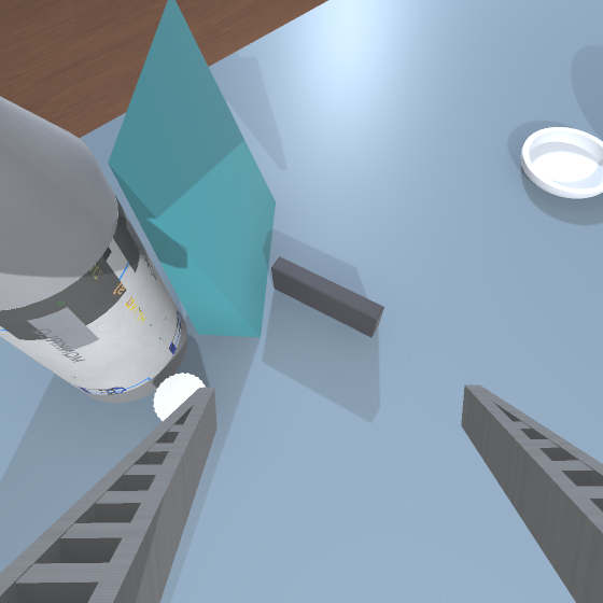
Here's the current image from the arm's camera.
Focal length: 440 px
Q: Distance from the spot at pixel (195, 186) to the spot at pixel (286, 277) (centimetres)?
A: 7.4cm
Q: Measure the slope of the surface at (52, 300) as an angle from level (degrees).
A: 89 deg
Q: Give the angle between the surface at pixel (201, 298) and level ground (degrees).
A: 90 deg
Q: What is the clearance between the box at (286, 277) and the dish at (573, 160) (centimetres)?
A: 15.3cm
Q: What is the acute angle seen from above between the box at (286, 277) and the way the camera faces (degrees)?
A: 58 deg
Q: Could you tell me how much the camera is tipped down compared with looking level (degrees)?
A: 61 deg
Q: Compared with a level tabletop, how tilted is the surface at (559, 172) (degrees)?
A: 0 deg
